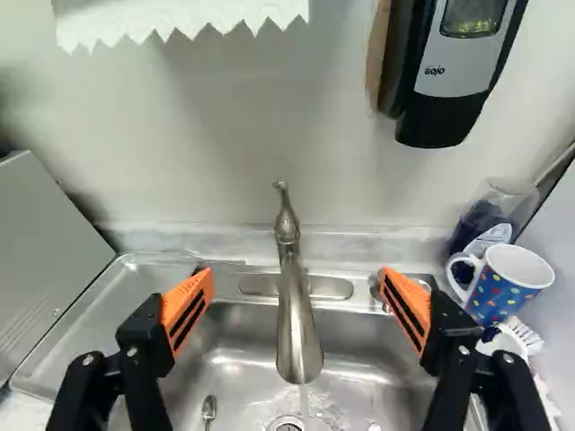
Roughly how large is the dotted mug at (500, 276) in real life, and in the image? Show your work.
Physical span ≈ 9.9 cm
Opposite edges: (485, 251), (520, 308)
Span in pixels = √((520 - 485)² + (308 - 251)²) = 67 px
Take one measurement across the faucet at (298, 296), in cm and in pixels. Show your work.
Physical span ≈ 23.6 cm
Opposite edges: (297, 219), (300, 383)
Span in pixels = √((300 - 297)² + (383 - 219)²) = 164 px
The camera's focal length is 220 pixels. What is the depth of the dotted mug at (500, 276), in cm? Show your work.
Depth = focal length × physical span / span in pixels = 220 × 9.9 / 67 = 32.5 cm
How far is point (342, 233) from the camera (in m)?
0.49
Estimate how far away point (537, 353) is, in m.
0.32
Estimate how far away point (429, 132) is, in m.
0.26
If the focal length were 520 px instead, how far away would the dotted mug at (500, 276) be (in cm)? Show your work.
Depth = focal length × physical span / span in pixels = 520 × 9.9 / 67 = 76.8 cm
